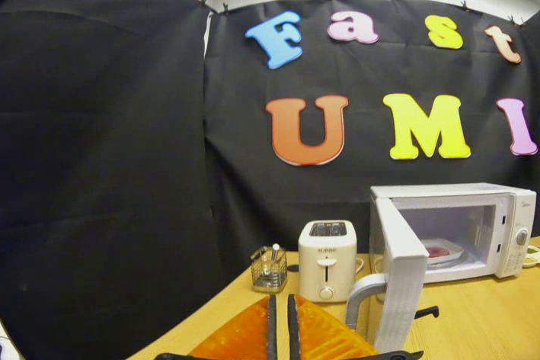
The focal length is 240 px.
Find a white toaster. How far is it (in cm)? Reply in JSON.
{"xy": [326, 241], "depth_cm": 43.9}
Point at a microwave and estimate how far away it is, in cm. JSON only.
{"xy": [485, 220], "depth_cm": 43.7}
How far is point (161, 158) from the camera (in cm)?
71.6
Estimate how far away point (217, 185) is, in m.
0.908
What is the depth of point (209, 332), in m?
0.340
